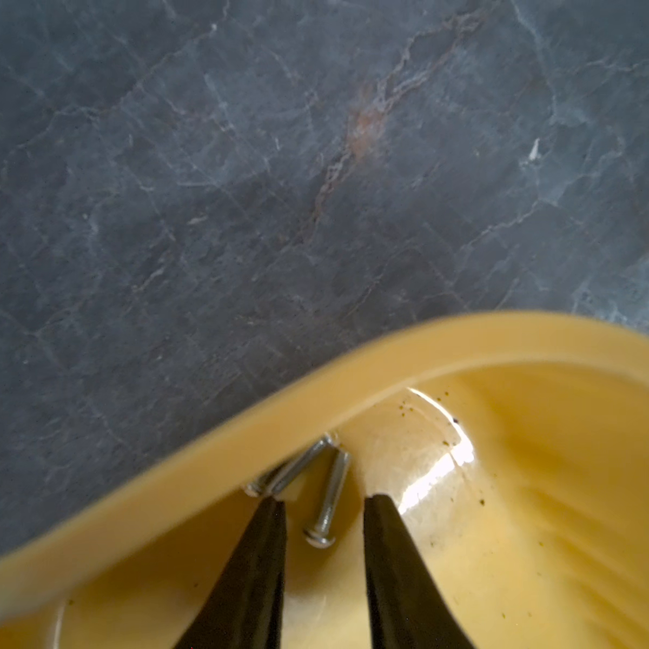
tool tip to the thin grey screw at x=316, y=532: 0.9 centimetres
